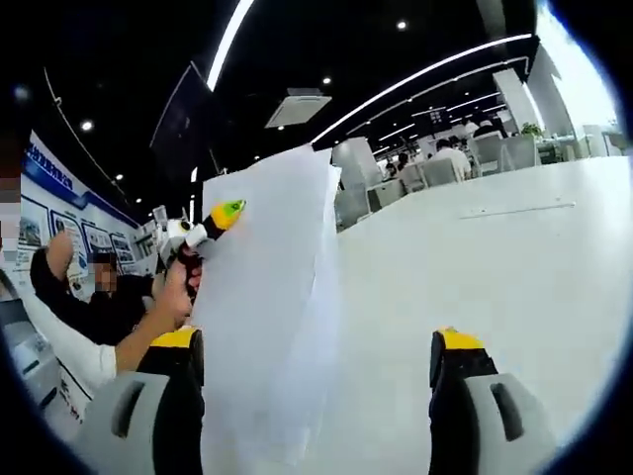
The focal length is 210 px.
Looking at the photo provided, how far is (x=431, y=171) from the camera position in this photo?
1981 millimetres

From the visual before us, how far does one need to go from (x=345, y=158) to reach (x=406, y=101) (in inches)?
118.53

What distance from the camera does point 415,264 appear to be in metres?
0.291

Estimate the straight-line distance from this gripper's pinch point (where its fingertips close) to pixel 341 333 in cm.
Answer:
9.4

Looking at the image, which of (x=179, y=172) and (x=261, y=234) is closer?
(x=261, y=234)

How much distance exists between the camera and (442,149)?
188.0cm

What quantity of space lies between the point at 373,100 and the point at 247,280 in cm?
478.5

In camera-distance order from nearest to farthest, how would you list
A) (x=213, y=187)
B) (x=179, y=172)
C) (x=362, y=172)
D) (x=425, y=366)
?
(x=425, y=366)
(x=213, y=187)
(x=179, y=172)
(x=362, y=172)

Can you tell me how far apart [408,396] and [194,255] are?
0.310 m

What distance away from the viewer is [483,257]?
21.1cm

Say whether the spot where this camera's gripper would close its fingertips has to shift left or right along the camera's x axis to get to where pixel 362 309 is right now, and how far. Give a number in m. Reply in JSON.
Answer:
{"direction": "right", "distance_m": 0.044}

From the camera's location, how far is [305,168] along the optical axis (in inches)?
9.70

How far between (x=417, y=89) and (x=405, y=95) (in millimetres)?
411

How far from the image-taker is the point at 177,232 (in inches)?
11.16

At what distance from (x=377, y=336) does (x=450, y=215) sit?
1.314 feet

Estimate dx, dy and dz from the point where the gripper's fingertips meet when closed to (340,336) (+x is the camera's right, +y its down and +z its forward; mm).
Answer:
(14, 47, 76)

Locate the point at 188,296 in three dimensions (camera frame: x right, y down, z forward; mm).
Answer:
(-207, 90, 280)

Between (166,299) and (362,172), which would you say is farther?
(362,172)

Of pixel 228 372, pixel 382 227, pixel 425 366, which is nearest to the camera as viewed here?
pixel 425 366

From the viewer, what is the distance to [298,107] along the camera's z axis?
2915 millimetres

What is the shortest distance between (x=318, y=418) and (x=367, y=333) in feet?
0.328

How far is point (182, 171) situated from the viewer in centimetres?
79.5

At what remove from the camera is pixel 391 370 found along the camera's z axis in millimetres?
133

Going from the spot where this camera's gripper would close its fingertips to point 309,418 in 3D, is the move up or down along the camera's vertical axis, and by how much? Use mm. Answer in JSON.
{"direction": "down", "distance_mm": 80}

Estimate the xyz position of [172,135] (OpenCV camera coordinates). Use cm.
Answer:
(-65.4, -47.8, 68.1)

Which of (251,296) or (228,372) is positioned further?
(251,296)

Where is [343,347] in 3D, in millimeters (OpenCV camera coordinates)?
(26, 106, 185)
